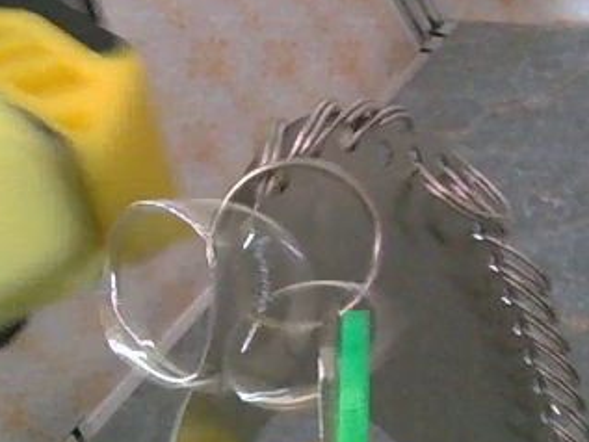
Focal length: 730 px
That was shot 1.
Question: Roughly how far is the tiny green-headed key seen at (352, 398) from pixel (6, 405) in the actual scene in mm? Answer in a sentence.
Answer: My estimate is 826 mm.

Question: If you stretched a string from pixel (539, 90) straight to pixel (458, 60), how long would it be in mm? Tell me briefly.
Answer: Close to 143 mm.

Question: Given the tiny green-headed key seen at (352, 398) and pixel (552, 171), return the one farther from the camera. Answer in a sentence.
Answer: Pixel (552, 171) is farther.

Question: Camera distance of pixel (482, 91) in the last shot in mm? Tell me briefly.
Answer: Maybe 758 mm.

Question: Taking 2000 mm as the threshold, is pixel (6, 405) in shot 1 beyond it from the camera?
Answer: No

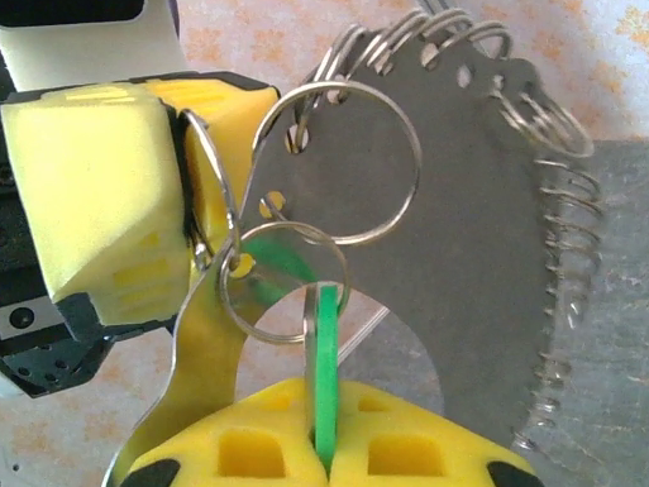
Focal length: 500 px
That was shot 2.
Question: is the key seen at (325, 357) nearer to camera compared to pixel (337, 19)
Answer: Yes

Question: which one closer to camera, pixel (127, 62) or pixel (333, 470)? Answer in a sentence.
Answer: The nearer one is pixel (333, 470).

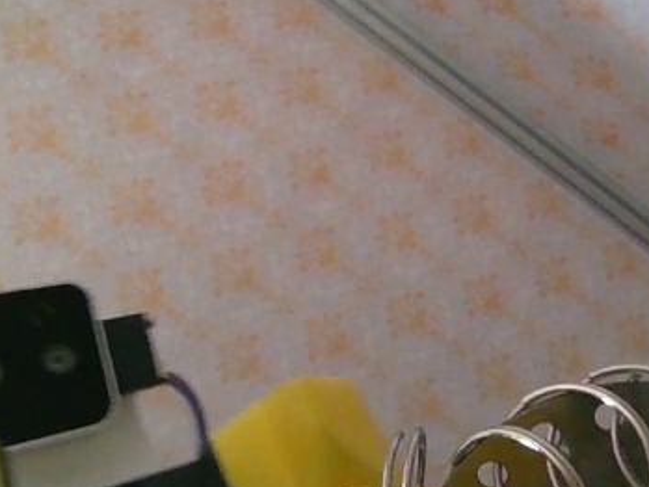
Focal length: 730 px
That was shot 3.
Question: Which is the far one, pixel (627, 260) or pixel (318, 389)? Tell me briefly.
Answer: Farther: pixel (627, 260)

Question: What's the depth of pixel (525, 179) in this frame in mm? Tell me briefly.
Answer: Around 857 mm.

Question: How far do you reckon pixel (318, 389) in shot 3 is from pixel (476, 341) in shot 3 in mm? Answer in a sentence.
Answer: That's roughly 707 mm.

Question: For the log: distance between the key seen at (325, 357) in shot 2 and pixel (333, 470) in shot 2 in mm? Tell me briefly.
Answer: 14 mm

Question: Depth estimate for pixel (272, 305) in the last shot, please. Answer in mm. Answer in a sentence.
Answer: That's 783 mm.

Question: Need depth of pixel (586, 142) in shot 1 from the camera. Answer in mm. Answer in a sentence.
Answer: That's 621 mm.

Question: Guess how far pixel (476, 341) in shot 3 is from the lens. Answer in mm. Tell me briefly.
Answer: Approximately 813 mm.

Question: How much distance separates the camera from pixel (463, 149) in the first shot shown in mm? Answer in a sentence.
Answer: I'd estimate 714 mm.

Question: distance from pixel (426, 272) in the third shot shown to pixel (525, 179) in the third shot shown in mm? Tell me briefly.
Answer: Around 172 mm, point to point.

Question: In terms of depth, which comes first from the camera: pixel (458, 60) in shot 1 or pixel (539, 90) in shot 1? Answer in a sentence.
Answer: Pixel (539, 90) in shot 1 is the nearer one.

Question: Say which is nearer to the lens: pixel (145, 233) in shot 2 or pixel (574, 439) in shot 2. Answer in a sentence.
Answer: Pixel (145, 233) in shot 2 is closer to the camera.

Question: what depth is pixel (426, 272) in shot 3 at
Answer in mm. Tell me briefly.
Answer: 817 mm or so.

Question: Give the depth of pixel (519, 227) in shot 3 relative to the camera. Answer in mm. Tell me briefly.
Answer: Estimated at 846 mm.

